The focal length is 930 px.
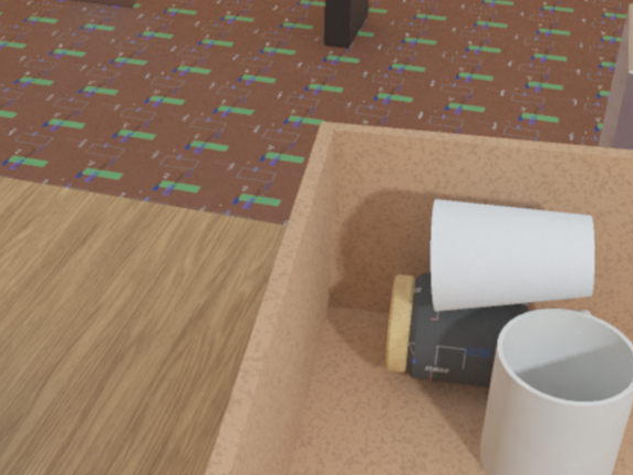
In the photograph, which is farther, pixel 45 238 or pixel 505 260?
pixel 45 238

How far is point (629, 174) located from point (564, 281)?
0.112 m

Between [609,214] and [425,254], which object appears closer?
[609,214]

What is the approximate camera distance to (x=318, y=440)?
659 millimetres

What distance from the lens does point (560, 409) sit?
561mm

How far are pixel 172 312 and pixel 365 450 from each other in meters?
0.214

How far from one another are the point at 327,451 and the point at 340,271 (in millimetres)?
160

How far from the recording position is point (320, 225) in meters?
0.660

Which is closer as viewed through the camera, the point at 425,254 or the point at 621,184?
the point at 621,184

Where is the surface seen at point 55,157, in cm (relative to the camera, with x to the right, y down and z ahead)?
(-64.9, -19.8, 232.7)

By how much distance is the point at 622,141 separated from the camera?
1873 mm

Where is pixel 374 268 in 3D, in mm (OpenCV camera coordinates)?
(46, 25, 747)

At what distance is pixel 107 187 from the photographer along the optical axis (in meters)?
2.219

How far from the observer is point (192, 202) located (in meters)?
2.175

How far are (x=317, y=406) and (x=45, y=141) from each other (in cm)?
188.0

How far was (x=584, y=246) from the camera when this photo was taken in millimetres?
598

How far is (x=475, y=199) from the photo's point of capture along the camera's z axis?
69.5cm
